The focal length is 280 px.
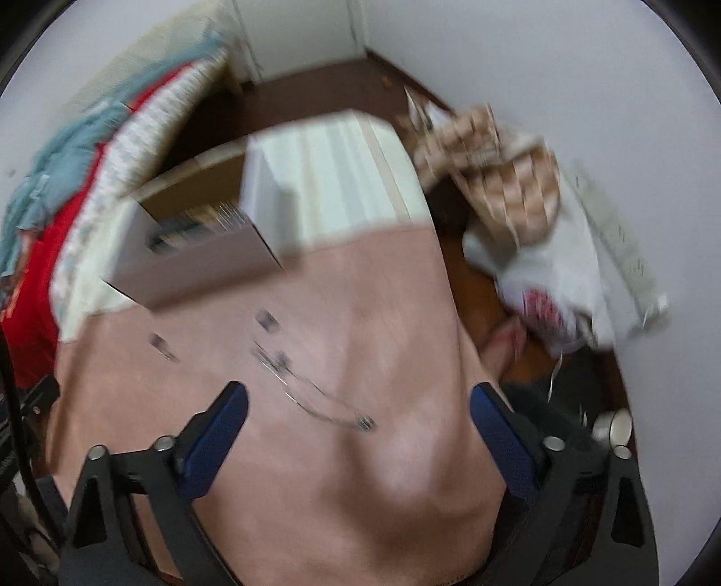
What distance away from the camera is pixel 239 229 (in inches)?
7.42

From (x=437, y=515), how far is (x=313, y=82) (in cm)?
206.5

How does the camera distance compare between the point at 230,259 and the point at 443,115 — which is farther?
the point at 443,115

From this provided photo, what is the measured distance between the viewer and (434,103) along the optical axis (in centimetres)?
104.8

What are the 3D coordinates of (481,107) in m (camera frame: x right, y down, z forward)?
(0.311, -0.505, 0.525)

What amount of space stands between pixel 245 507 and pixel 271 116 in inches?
64.87

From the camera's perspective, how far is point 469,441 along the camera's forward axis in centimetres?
18.3

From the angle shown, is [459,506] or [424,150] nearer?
[459,506]

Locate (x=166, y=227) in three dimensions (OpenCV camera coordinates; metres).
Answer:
(-0.197, -0.079, 0.225)

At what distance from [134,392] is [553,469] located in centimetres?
33.8

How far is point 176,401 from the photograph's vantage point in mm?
206

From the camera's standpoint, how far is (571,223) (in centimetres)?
50.3

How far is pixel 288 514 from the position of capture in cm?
16.2

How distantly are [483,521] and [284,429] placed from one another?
0.554 ft

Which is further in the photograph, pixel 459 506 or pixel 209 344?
pixel 209 344

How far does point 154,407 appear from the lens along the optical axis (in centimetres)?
20.5

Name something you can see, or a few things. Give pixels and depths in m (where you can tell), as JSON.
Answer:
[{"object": "cloth", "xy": [383, 360], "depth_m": 0.205}, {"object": "checked bag", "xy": [504, 180], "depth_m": 0.560}, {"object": "thin chain", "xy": [315, 396]}]

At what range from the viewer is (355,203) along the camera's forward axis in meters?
0.27
